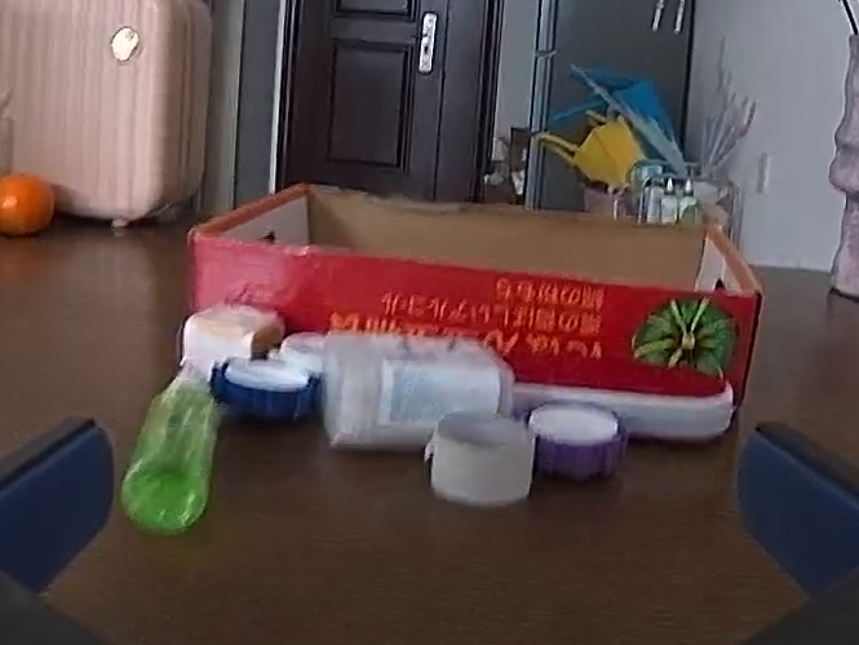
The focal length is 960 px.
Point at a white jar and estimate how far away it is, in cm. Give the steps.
Pixel: (482, 459)
Opposite edges: (430, 459), (535, 459)
Size in pixels = 535 − 430 = 105 px
Real size ≈ 4.4 cm
Distance = focal length × real size / size in pixels = 960 × 4.4 / 105 = 40.2 cm
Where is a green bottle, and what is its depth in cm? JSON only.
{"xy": [172, 465], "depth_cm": 34.8}
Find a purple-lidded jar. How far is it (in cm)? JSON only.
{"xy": [576, 440], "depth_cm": 41.8}
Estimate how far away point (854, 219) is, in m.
0.83
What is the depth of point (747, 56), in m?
2.45
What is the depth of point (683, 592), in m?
0.33
